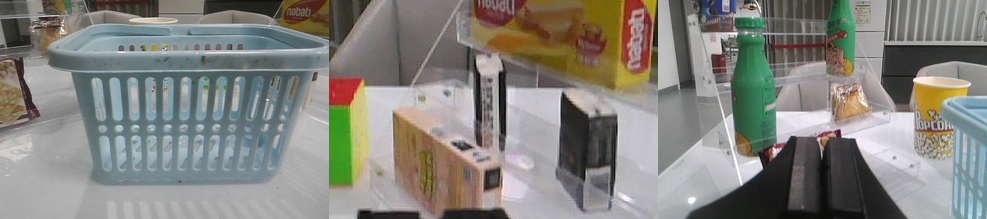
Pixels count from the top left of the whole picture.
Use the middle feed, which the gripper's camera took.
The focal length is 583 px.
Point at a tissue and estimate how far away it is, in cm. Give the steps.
Pixel: (588, 149)
Edges: (583, 211), (591, 93)
Apparent span = sqrt((591 - 583)**2 + (211 - 93)**2) = 118 px
Actual span ~ 8.6 cm
Distance = focal length * actual span / apparent span = 583 * 8.6 / 118 = 42.5 cm
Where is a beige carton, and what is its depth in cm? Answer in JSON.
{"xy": [443, 158], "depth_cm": 51.2}
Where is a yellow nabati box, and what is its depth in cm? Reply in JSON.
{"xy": [564, 16], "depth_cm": 47.9}
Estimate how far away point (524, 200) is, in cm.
58.9
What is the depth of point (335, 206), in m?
0.587
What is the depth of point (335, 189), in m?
0.618
